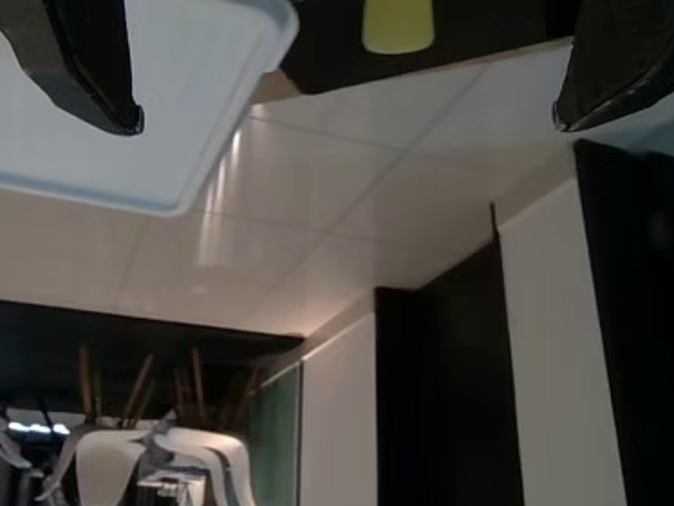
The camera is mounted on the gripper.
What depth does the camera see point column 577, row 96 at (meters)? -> Approximately 0.106 meters.
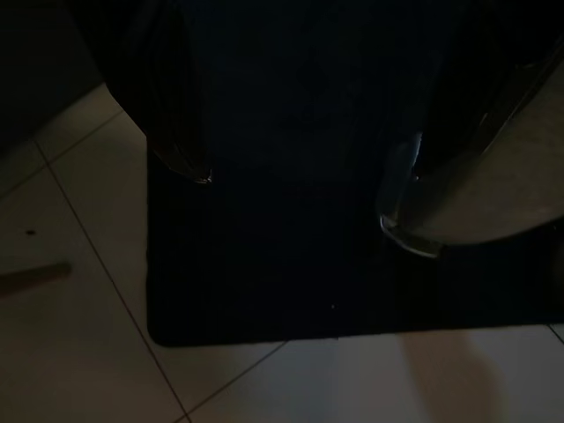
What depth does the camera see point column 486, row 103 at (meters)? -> Approximately 0.075 meters.
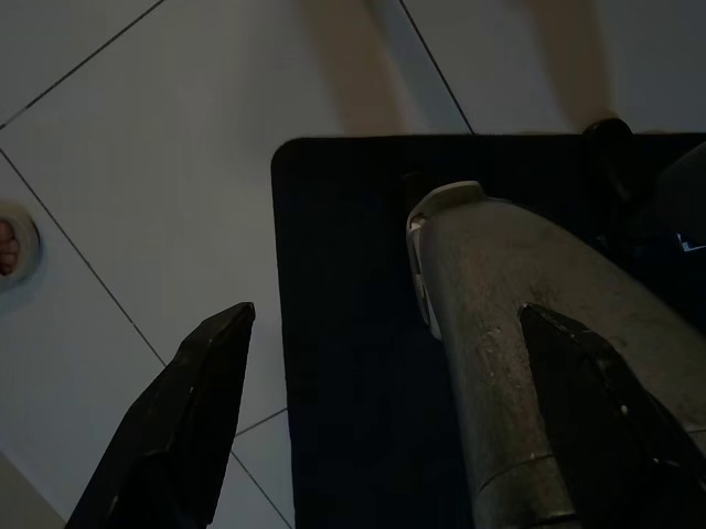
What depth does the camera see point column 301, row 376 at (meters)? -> Approximately 0.645 meters.
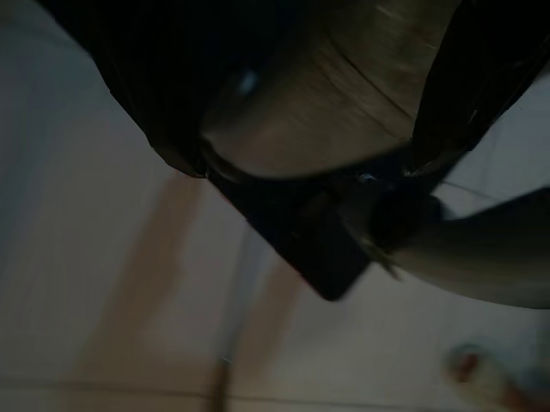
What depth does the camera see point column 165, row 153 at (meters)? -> Approximately 0.092 meters.
